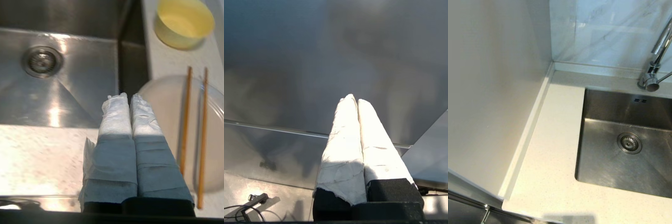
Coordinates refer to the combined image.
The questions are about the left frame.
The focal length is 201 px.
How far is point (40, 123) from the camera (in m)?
0.532
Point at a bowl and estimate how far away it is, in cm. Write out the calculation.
Pixel: (182, 23)
Endpoints: (154, 25), (215, 25)
Apparent size = 215 - 154 = 61 px
Actual size: about 12.9 cm
Distance = focal length * actual size / apparent size = 201 * 12.9 / 61 = 42.5 cm
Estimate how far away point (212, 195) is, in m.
0.313
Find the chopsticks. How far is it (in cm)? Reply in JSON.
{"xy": [186, 129], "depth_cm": 32.9}
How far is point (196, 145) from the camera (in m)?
0.335
